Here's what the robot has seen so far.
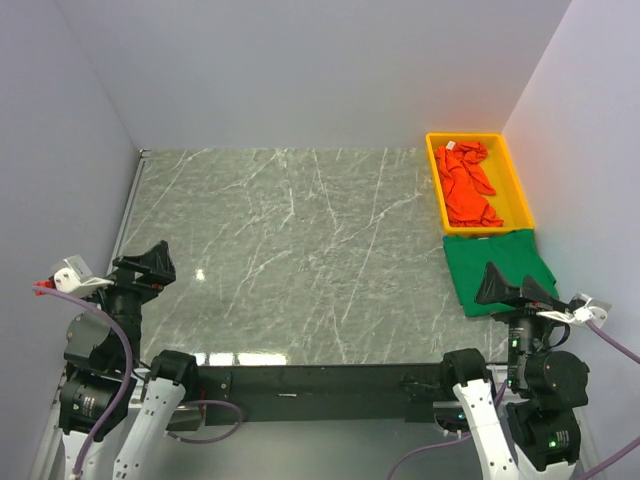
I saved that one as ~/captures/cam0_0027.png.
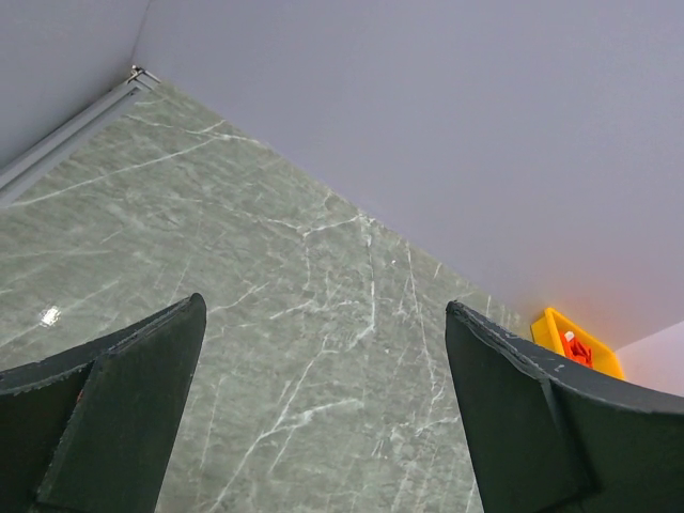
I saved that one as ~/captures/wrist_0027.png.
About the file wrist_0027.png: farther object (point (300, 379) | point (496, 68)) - point (496, 68)
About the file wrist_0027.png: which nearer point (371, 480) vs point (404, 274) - point (371, 480)
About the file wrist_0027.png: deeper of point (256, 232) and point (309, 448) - point (256, 232)
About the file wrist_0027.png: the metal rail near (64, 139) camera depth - 52.0 cm
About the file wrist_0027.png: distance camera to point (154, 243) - 51.0 cm
